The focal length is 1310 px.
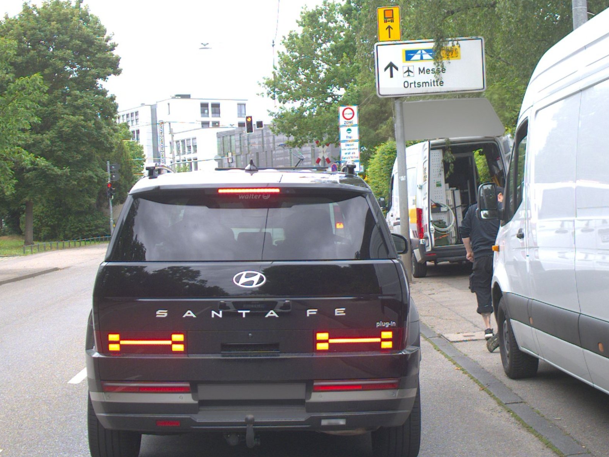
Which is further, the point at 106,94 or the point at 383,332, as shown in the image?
the point at 106,94

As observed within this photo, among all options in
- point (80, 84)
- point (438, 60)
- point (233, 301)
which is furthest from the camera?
point (80, 84)

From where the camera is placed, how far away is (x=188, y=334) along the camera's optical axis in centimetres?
660

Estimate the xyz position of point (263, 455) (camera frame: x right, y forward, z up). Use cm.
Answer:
(-23, 724, -125)

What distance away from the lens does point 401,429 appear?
265 inches

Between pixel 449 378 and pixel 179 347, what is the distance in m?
5.31

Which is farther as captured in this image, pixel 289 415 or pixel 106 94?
pixel 106 94

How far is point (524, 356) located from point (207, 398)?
4671 millimetres

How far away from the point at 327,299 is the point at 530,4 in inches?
597

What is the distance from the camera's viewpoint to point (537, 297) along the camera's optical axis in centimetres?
969

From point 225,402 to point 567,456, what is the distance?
2.34m

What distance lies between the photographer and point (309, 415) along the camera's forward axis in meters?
6.62

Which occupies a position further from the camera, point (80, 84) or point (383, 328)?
point (80, 84)

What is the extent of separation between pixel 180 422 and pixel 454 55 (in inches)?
708

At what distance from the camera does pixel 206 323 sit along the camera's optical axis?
21.9 ft

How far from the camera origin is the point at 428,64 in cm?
2400

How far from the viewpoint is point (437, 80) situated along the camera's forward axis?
78.7 ft

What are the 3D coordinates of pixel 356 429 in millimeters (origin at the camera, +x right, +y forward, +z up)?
(264, 6667, -1017)

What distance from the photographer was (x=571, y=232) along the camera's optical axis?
8309 millimetres

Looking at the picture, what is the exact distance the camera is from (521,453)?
8.15 metres

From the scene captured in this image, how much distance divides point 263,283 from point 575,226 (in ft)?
8.20

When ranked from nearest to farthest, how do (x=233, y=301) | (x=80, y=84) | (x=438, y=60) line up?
(x=233, y=301) → (x=438, y=60) → (x=80, y=84)

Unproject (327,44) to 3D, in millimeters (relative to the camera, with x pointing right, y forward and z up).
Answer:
(1088, 62775, 8750)
